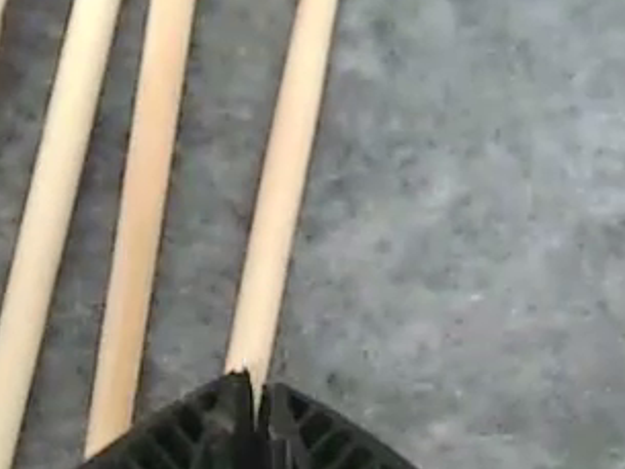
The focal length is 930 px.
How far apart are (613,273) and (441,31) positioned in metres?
0.050

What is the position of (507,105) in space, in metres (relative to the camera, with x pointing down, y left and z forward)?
(-0.022, -0.033, 0.157)

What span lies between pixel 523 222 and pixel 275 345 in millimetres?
47

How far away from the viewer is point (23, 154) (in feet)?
0.507

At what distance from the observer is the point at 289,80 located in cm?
15.3

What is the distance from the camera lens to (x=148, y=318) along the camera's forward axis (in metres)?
0.157

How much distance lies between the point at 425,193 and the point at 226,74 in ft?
0.128

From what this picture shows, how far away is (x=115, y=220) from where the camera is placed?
15.5 cm

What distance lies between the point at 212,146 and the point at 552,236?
0.060 meters

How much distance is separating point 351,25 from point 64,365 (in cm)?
7.5

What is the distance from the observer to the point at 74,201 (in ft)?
0.510

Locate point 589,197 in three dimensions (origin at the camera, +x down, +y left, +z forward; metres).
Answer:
(-0.006, -0.047, 0.158)

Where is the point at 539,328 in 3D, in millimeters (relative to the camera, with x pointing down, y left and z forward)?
(16, -39, 159)

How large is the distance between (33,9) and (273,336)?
6.7 centimetres

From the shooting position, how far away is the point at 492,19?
0.157 metres

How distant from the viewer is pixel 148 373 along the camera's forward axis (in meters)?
0.157

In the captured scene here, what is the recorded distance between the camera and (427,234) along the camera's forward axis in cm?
15.8

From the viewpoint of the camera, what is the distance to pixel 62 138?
150 mm
